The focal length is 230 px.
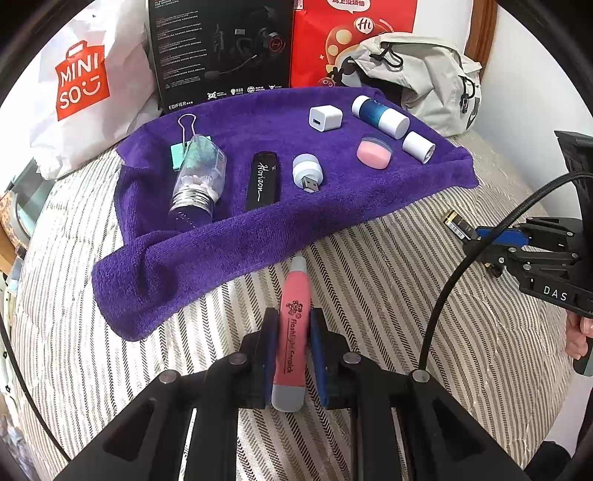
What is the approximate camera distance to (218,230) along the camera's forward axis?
11.5 cm

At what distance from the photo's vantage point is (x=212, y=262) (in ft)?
0.407

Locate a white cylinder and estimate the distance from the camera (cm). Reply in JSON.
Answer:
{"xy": [419, 147], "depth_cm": 20.6}

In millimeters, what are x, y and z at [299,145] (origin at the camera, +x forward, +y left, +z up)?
(216, -7, 115)

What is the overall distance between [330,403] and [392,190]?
14.8cm

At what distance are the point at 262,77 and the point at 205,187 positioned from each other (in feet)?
0.893

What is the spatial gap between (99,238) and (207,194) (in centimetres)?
12.4

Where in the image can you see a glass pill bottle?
[200,181]

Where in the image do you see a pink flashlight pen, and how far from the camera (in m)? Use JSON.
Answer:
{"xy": [293, 333], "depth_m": 0.110}

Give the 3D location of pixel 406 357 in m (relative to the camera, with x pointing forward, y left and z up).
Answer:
(0.116, -0.069, -0.062)

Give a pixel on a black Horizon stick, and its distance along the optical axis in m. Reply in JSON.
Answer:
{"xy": [262, 181], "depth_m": 0.166}

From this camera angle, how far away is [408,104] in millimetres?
277

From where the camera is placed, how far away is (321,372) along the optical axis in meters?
0.074

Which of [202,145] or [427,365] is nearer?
[427,365]

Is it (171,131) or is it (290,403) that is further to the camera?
(171,131)

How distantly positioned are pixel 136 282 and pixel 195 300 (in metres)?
0.042

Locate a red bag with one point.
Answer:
[352,41]

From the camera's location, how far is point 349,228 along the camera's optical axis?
0.166 metres

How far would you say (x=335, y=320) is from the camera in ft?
0.424

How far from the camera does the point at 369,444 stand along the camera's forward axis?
3.9 centimetres

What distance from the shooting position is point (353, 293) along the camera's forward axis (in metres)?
0.139

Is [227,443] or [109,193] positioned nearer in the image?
[227,443]

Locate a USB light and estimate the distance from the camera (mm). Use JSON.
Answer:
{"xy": [307, 172], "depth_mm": 165}
